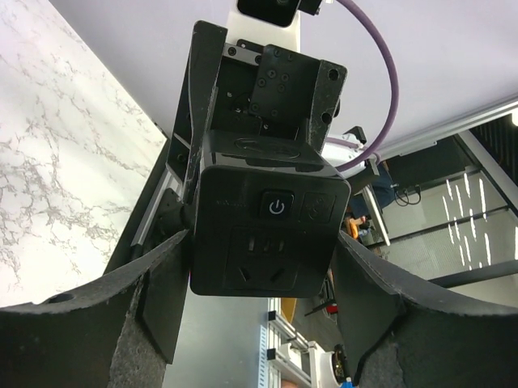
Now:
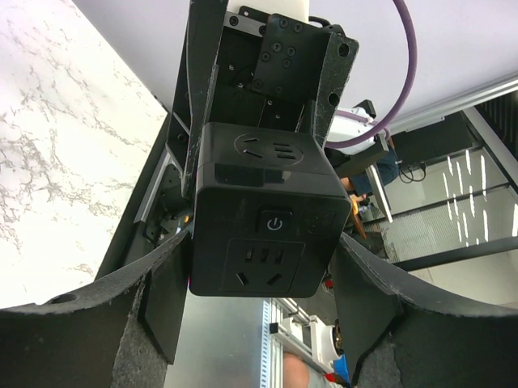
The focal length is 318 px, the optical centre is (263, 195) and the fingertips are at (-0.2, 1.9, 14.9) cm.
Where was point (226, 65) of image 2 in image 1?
[224, 92]
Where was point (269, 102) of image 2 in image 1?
[265, 126]
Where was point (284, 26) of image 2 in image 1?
[278, 55]
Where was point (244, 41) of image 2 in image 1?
[242, 70]
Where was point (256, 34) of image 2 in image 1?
[253, 63]
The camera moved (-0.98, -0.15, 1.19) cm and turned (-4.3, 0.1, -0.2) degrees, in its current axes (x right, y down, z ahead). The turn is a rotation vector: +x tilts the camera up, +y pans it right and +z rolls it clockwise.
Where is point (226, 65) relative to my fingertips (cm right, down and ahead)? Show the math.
Same point in image 1: (224, 92)
Lens distortion: small
Corrected for the turn = (224, 92) rotated by (4.3, -0.1, 0.2) degrees = (223, 65)
Disparity in x = 223 - 226 = -3 px, too small to triangulate
Depth ~ 22.0 cm
Right of the camera = (x - centre x) * depth / focal length = (226 - 263) * 22.0 / 318 = -2.6 cm
Down from the camera = (y - centre y) * depth / focal length = (65 - 195) * 22.0 / 318 = -9.0 cm
From the fingertips = (right, down, depth) - fingertips = (-2.6, -9.0, 22.0) - (-0.2, 1.9, 14.9) = (-2.4, -10.9, 7.1) cm
If I closed now, would that point be between the fingertips? no
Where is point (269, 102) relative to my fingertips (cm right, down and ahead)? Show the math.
Same point in image 1: (265, 126)
Lens distortion: too large to triangulate
Depth ~ 23.4 cm
Right of the camera = (x - centre x) * depth / focal length = (269 - 263) * 23.4 / 318 = 0.4 cm
Down from the camera = (y - centre y) * depth / focal length = (102 - 195) * 23.4 / 318 = -6.8 cm
From the fingertips = (right, down, depth) - fingertips = (0.4, -6.8, 23.4) - (-0.2, 1.9, 14.9) = (0.6, -8.7, 8.5) cm
If I closed now, would that point be between the fingertips? no
